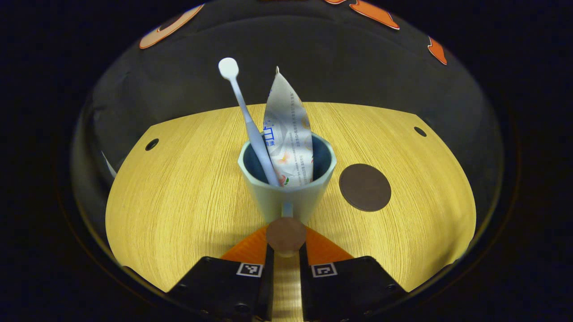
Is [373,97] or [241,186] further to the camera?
[373,97]

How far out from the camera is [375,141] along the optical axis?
0.328 metres

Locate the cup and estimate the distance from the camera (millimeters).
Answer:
[287,192], 113 millimeters

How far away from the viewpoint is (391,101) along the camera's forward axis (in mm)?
355

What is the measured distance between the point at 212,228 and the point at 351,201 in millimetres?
233

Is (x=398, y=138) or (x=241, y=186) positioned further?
(x=398, y=138)

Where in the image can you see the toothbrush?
[248, 123]

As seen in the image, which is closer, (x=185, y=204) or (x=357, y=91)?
(x=185, y=204)

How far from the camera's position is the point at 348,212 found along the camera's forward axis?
0.202 m

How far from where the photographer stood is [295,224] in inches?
4.00

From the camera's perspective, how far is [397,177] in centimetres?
24.3

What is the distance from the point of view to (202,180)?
0.250 meters

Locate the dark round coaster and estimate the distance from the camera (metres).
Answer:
(365, 186), 0.232 metres

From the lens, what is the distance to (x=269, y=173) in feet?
0.456

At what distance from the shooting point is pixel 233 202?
0.723ft

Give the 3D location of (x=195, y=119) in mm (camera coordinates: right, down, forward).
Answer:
(-316, -179, 411)

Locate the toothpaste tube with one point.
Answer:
[289, 133]

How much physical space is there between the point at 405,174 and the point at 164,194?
0.545m

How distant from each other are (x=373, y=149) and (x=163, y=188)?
509mm

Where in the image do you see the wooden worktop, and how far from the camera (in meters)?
(188, 187), 0.236 meters

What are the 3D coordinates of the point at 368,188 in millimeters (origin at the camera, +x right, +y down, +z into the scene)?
(152, 52, 228)

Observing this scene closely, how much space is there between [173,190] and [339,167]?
35.0 cm
